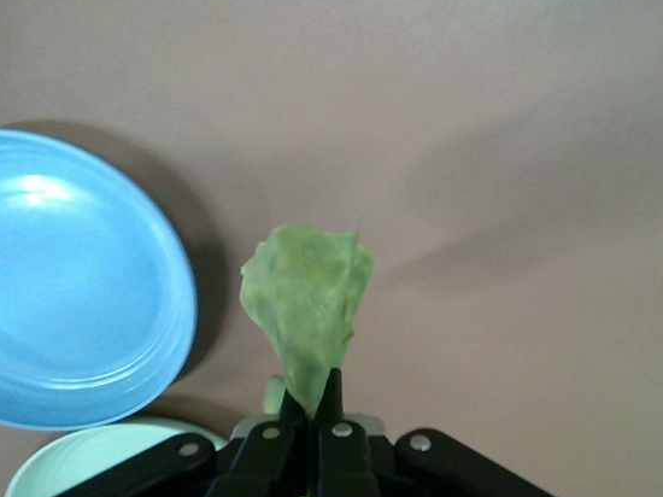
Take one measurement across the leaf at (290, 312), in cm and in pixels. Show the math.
Physical size ≈ 3.8 cm
Endpoints: (240, 297), (354, 331)
Size in pixels = √((354 − 240)² + (331 − 297)²) = 119 px
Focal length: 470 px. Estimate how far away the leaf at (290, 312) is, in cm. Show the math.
Distance = focal length × physical size / size in pixels = 470 × 3.8 / 119 = 15.0 cm
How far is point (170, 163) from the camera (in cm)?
27.7
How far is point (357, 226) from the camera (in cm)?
29.2
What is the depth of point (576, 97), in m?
0.27
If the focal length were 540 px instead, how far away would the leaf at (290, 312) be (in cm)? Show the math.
Distance = focal length × physical size / size in pixels = 540 × 3.8 / 119 = 17.2 cm
